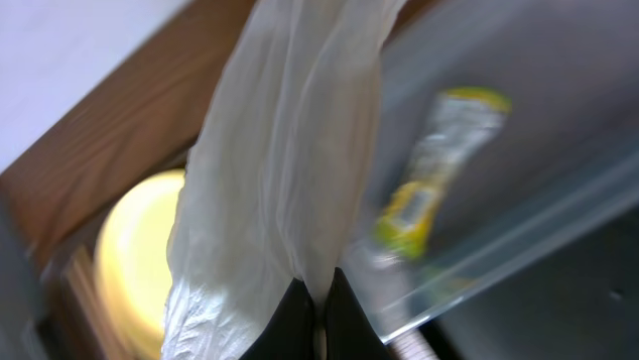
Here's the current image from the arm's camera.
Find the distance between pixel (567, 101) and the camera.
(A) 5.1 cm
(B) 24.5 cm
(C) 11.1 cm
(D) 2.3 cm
(B) 24.5 cm
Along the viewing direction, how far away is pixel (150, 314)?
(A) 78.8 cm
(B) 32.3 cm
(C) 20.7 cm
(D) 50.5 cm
(B) 32.3 cm
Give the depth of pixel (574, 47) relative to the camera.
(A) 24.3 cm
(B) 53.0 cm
(A) 24.3 cm
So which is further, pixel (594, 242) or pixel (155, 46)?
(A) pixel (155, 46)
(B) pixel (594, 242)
(A) pixel (155, 46)
